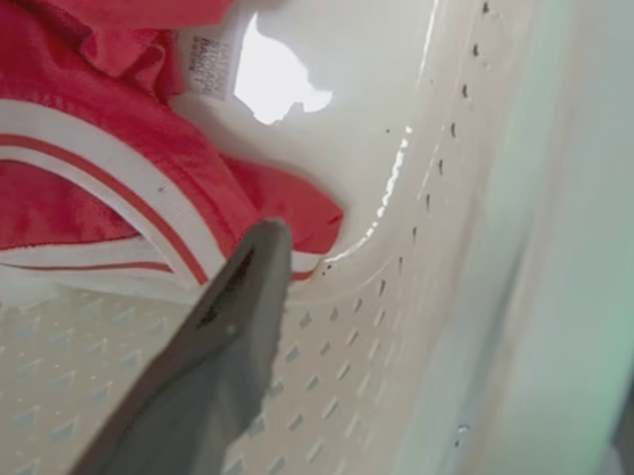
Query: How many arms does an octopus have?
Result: Eight arms
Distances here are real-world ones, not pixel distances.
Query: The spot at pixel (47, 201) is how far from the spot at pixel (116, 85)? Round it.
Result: around 4 centimetres
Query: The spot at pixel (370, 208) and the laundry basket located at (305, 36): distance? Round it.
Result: around 6 centimetres
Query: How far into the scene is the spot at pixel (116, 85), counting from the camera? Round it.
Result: around 21 centimetres
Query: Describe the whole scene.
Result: A pale plastic basket with small holes in its sides fills most of the view. Red fabric with white stripes lies in it at the upper left, with a small printed label showing. A dark grey gripper finger reaches in from the bottom, and the right side of the picture is blurred.
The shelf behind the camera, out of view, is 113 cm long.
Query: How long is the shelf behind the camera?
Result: 113 cm
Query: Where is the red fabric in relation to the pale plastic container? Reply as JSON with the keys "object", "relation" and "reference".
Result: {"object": "red fabric", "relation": "in", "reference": "pale plastic container"}
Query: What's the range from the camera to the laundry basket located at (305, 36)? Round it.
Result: around 22 centimetres
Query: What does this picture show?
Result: It shows a close view into a pale plastic basket with red and white fabric inside and a dark gripper finger reaching in.
